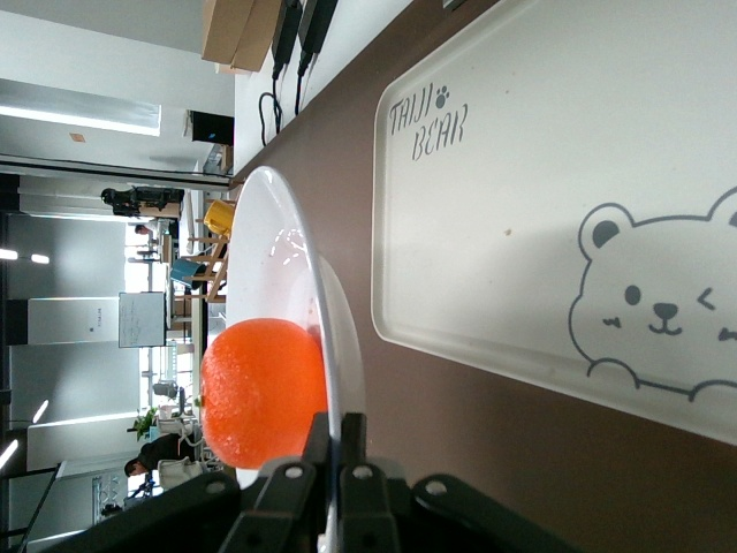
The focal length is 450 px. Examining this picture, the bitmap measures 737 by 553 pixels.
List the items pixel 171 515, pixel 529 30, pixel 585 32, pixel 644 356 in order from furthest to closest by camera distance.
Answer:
1. pixel 529 30
2. pixel 585 32
3. pixel 644 356
4. pixel 171 515

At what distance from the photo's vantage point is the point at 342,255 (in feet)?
1.960

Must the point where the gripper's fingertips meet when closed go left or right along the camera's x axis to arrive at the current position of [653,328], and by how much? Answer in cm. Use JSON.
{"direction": "right", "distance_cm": 15.6}

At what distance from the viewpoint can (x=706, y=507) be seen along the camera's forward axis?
20.7cm

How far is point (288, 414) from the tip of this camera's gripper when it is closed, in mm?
41

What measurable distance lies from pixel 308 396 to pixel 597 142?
217 millimetres

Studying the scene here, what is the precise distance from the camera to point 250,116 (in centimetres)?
115.0

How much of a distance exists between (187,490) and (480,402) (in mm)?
279

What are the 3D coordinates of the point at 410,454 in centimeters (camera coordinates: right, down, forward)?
(3.9, 17.4, 44.0)

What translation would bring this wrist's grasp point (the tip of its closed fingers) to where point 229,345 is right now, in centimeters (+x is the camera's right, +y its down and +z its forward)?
(-5.6, -2.8, 4.7)

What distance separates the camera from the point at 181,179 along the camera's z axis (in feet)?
4.251

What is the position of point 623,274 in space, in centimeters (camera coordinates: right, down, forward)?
(13.8, -0.2, 24.3)

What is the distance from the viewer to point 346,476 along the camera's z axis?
0.116 m

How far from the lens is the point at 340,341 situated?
166 millimetres

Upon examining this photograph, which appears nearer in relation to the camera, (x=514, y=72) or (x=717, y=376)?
(x=717, y=376)

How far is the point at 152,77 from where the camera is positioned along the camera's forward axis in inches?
102.15

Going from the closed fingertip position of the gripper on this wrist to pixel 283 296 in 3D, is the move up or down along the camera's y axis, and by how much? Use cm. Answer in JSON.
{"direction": "up", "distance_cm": 4.9}

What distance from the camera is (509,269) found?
0.320 metres

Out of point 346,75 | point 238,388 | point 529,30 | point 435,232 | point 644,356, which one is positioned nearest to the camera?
point 238,388

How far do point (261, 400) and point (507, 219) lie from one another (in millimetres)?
217

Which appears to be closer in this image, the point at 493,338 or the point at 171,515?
the point at 171,515

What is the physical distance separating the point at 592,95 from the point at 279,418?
0.251m

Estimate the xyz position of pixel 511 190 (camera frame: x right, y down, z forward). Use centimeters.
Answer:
(10.0, -6.3, 31.9)

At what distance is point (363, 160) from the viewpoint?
54.5cm

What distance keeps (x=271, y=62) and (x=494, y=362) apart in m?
0.884

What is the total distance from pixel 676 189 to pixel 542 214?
84 millimetres

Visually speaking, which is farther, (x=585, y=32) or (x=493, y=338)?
(x=493, y=338)
